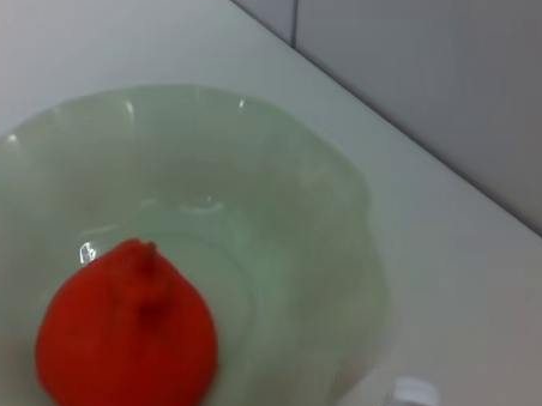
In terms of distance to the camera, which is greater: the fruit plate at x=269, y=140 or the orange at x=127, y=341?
fruit plate
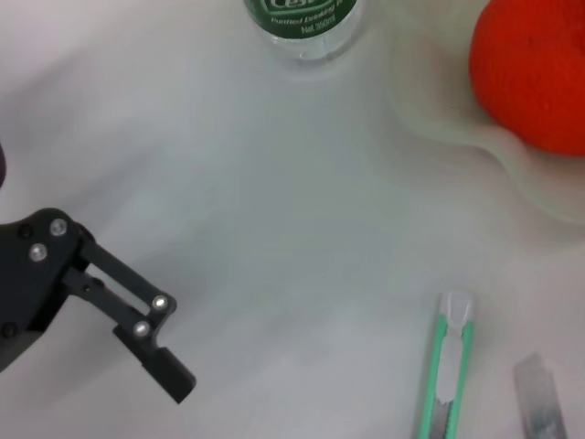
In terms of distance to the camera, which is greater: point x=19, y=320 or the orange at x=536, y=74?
orange at x=536, y=74
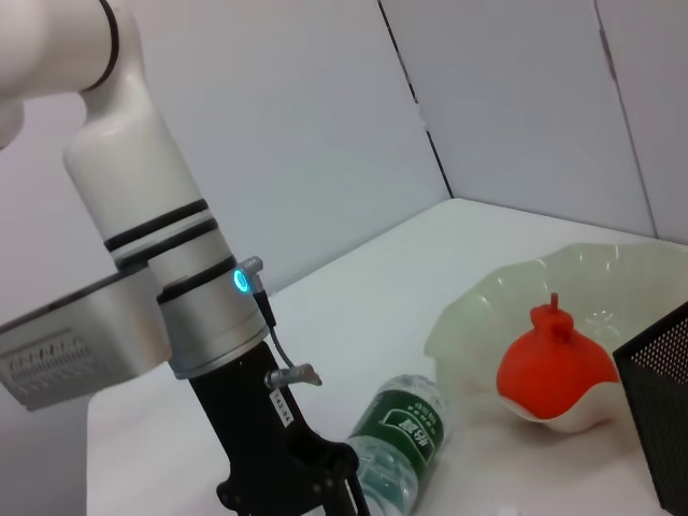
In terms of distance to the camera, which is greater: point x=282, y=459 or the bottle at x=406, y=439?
bottle at x=406, y=439
